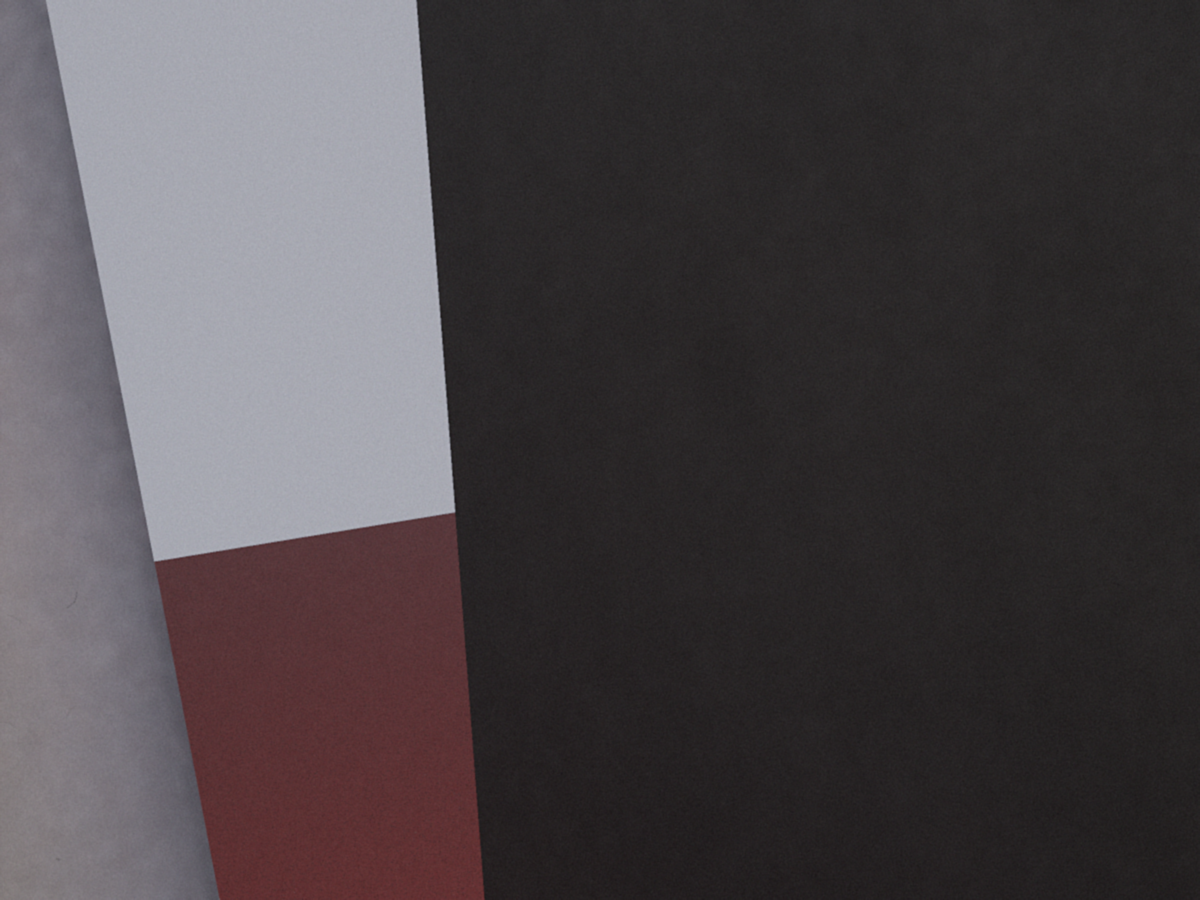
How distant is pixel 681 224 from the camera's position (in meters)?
0.767

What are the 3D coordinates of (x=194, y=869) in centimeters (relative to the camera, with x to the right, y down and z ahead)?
(-8.3, 8.5, 41.5)

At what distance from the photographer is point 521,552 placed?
3.092 feet

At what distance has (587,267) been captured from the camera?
84.2 centimetres

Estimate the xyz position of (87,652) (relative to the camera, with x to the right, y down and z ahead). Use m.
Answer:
(-0.100, 0.040, 0.397)

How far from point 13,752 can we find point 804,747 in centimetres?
39.7

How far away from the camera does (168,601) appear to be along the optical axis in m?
4.775

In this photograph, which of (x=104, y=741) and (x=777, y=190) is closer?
(x=104, y=741)

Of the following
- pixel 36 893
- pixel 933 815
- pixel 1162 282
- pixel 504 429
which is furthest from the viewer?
pixel 504 429

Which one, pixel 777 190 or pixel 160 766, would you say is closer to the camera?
pixel 160 766

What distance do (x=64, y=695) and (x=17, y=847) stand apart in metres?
0.031

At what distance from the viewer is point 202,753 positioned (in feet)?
11.977

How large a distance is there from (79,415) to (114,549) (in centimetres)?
2.8

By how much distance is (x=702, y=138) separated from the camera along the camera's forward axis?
745 millimetres

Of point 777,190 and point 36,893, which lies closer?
point 36,893

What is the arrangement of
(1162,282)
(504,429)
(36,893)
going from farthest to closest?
(504,429)
(1162,282)
(36,893)

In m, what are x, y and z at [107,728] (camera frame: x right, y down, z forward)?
(-0.097, 0.055, 0.399)

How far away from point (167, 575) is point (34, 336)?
4.755 metres

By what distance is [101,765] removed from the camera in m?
0.399

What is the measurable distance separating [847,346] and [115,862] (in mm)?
350

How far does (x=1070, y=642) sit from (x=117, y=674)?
0.997 ft

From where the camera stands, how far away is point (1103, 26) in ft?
1.798

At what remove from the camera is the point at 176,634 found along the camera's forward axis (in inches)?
176.19
